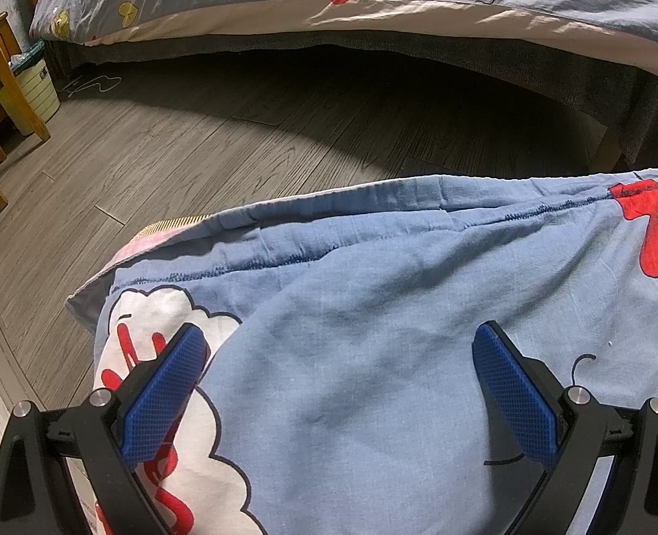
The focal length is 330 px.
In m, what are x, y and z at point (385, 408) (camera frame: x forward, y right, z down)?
(0.095, 0.017, 0.044)

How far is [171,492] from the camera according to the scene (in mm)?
74

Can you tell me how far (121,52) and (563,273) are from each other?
1100mm

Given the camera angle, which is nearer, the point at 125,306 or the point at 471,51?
the point at 125,306

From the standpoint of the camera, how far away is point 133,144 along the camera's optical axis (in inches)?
22.72

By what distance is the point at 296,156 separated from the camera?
507 millimetres

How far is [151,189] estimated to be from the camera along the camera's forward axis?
50.0 cm

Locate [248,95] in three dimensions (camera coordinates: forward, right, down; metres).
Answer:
(0.622, -0.177, -0.365)

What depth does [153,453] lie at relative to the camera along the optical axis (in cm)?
6.6

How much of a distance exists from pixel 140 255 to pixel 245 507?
10.9 centimetres

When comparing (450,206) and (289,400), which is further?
(450,206)

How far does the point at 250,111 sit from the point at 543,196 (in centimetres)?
59.9

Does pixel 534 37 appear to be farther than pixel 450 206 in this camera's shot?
Yes

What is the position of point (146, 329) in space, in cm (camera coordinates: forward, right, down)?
(11.0, -6.9, 2.5)

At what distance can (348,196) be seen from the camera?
4.94 inches

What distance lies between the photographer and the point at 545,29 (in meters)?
0.23

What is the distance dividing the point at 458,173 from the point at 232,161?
36.8 centimetres

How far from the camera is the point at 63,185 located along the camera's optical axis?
540 mm

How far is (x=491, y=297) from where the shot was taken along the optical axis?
0.354 feet

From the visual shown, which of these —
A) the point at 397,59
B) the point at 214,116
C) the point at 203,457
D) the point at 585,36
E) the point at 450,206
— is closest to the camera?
the point at 203,457

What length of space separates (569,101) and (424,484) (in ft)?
1.58

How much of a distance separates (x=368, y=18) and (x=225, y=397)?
1.469 ft

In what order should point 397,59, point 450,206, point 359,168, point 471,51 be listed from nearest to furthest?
point 450,206, point 471,51, point 359,168, point 397,59
